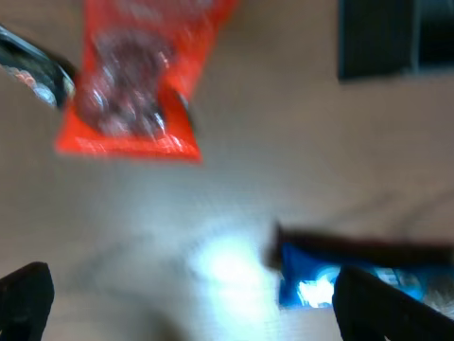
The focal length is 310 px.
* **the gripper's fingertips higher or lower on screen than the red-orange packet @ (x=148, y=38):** Lower.
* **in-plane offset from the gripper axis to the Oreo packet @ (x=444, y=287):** Right by 207 millimetres and down by 122 millimetres.
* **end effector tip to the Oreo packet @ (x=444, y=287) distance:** 265 millimetres.
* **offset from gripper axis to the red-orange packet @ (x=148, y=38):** Left by 32 millimetres and up by 60 millimetres.
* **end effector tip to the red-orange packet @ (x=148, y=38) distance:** 202 millimetres.
